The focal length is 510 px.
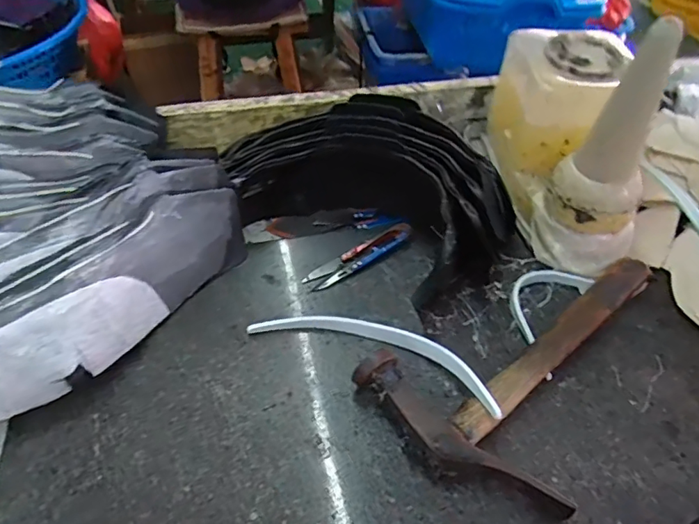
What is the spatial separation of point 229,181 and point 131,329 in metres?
0.142

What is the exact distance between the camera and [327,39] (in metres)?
1.756

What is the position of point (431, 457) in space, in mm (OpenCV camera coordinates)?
(50, 120, 313)

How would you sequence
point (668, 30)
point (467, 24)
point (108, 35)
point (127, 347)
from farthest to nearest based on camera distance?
point (108, 35) → point (467, 24) → point (127, 347) → point (668, 30)

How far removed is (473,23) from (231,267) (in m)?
0.827

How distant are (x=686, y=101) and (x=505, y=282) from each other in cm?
28.9

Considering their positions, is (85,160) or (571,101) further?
(85,160)

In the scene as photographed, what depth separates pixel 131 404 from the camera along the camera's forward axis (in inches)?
13.76

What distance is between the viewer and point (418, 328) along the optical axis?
393 millimetres

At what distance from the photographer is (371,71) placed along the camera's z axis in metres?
1.259

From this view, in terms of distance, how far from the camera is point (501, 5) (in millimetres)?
990

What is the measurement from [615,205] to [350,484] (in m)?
0.278

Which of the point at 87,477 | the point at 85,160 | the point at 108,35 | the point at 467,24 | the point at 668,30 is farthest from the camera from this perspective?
the point at 108,35

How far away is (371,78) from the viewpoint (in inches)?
49.95

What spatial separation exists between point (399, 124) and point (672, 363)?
0.287 m

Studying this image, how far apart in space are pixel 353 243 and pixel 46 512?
11.30 inches

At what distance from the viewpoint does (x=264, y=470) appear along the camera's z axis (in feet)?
1.062

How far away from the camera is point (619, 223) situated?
1.299ft

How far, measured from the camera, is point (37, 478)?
12.51 inches

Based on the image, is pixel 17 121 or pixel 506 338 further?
pixel 17 121

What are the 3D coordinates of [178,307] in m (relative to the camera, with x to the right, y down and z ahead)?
(-0.134, 0.036, 0.399)

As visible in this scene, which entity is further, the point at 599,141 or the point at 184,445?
the point at 599,141

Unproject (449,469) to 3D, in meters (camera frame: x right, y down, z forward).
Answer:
(0.060, 0.125, 0.307)
